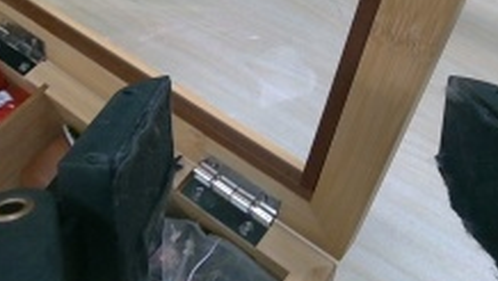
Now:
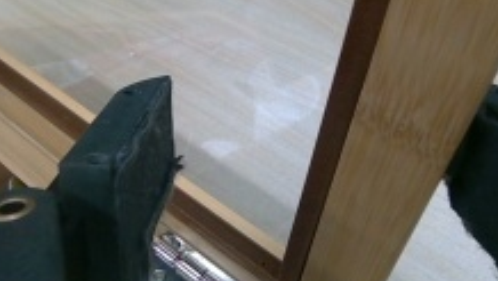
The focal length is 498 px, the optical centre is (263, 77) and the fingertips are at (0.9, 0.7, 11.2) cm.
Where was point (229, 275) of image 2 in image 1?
[258, 187]
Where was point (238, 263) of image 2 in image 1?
[268, 175]
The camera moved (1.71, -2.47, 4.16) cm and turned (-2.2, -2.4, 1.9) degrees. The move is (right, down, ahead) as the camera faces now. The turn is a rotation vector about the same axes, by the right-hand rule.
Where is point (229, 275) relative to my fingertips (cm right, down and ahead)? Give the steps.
Same point in image 1: (258, 187)
Lens distortion: small
Corrected for the turn = (258, 187) rotated by (2.2, 2.4, -1.9) degrees = (282, 167)
Parallax in y = 167 - 275 = -108 px
Pixels from centre = 167 - 77 = 90 px
Depth = (focal length · move down - pixels from centre · move ahead) / parallax = (498 · (-2.47) - 90 · 4.16) / (-108) = (-1230.06 - 374.4) / (-108) = -1604.46 / (-108) = 14.9 cm
Right of the camera = (x - centre x) · depth / focal length = (229 - 263) · 14.9 / 498 = -1.0 cm
Down from the camera = (y - centre y) · depth / focal length = (275 - 77) · 14.9 / 498 = 5.9 cm
From the fingertips = (right, down, depth) - fingertips = (-1.0, 5.9, 14.9) - (0.9, 0.7, 11.2) = (-1.9, 5.2, 3.7) cm
Is that point where the fingertips would close? no
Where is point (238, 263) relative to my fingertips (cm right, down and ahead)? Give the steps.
Same point in image 1: (268, 175)
Lens distortion: small
Corrected for the turn = (268, 175) rotated by (2.2, 2.4, -1.9) degrees = (292, 155)
Parallax in y = 155 - 263 = -108 px
Pixels from centre = 155 - 77 = 78 px
Depth = (focal length · move down - pixels from centre · move ahead) / parallax = (498 · (-2.47) - 78 · 4.16) / (-108) = (-1230.06 - 324.48) / (-108) = -1554.54 / (-108) = 14.4 cm
Right of the camera = (x - centre x) · depth / focal length = (238 - 263) · 14.4 / 498 = -0.7 cm
Down from the camera = (y - centre y) · depth / focal length = (263 - 77) · 14.4 / 498 = 5.4 cm
From the fingertips = (right, down, depth) - fingertips = (-0.7, 5.4, 14.4) - (0.9, 0.7, 11.2) = (-1.6, 4.7, 3.2) cm
Is that point where the fingertips would close? no
